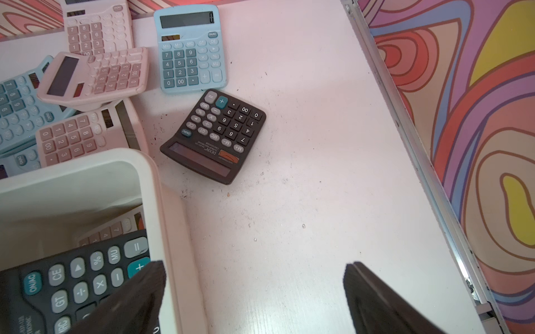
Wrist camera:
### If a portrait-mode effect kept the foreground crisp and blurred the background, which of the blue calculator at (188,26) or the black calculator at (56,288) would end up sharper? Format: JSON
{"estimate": "the black calculator"}

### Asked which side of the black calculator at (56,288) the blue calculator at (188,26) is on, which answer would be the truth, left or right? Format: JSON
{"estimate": "right"}

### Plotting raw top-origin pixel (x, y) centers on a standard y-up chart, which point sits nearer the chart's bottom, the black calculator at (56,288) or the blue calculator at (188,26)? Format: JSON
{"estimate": "the blue calculator"}

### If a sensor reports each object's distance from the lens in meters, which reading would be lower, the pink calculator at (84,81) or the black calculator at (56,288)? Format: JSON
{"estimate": "the black calculator"}

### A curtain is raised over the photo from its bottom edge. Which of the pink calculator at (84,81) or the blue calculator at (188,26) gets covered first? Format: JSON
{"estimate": "the pink calculator"}

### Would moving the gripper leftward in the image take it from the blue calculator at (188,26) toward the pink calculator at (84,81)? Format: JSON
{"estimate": "yes"}

